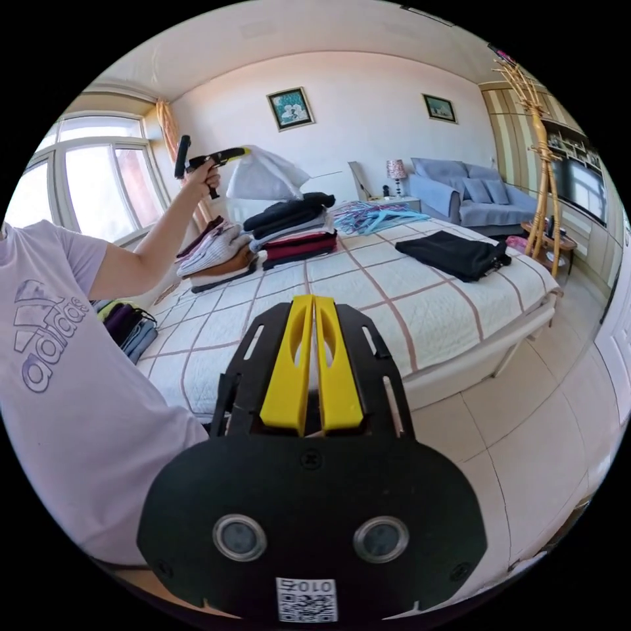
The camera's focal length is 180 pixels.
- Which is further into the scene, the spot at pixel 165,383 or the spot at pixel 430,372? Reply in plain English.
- Of the pair the spot at pixel 165,383 and the spot at pixel 430,372, the one farther out is the spot at pixel 165,383.
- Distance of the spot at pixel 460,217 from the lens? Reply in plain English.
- The z-distance from the camera to the spot at pixel 460,217 is 1.341 meters.
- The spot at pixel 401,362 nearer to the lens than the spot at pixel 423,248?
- yes
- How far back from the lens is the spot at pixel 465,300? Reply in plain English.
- The image puts the spot at pixel 465,300 at a depth of 0.355 meters.
